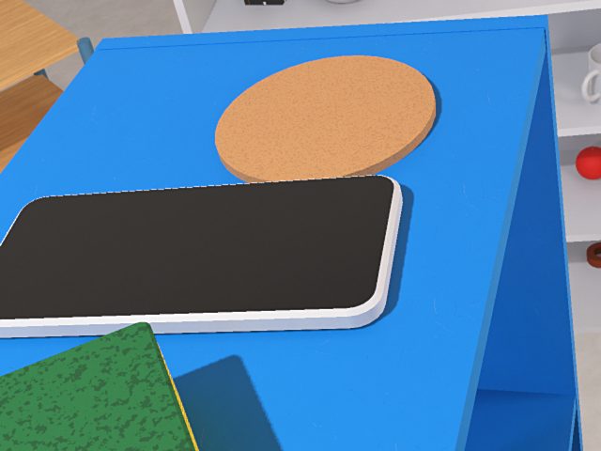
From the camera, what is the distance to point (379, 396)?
315 millimetres

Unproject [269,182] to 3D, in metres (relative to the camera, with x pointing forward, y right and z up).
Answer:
(0.396, -0.011, 0.015)

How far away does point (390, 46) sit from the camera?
0.471 m

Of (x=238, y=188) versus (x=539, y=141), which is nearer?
(x=238, y=188)

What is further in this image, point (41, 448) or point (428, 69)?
point (428, 69)

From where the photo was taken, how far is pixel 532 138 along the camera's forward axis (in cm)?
49.2

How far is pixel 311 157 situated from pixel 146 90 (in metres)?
0.110

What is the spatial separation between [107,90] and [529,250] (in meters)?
0.216

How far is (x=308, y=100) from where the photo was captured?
1.452ft

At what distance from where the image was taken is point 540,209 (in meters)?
0.517

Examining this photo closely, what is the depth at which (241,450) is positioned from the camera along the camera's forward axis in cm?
31.0

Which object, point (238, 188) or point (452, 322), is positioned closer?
point (452, 322)

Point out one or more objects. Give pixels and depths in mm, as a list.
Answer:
- phone (202, 258): 369 mm

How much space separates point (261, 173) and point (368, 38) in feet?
0.342

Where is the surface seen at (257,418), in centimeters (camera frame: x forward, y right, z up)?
(31.8, -1.2, -5.6)

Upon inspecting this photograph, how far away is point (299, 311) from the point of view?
339mm

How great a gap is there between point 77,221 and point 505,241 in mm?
155

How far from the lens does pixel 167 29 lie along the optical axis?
11.620ft
